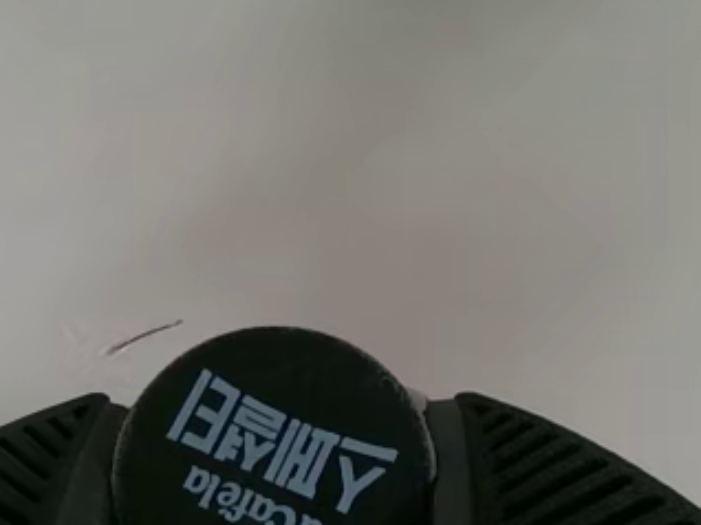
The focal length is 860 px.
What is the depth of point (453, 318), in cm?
30.3
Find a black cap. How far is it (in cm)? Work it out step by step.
Position in the image: (276, 457)
Edges: (113, 465), (425, 510)
Apparent size = sqrt((425 - 113)^2 + (510 - 465)^2) = 315 px
Real size ≈ 3.9 cm
Distance from the camera = focal length * real size / apparent size = 860 * 3.9 / 315 = 10.6 cm
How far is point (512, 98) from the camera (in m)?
0.345
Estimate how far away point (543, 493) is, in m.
0.102
